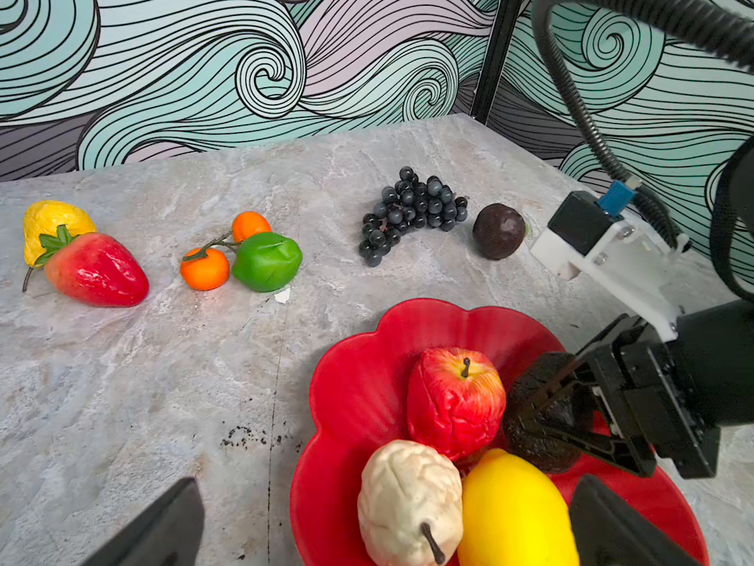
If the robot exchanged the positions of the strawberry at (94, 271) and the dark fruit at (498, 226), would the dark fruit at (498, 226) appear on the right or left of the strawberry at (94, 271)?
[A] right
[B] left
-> B
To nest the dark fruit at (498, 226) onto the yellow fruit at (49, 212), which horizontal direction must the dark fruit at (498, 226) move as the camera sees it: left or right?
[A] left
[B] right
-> A
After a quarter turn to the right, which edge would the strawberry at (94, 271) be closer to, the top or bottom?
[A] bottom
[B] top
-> B
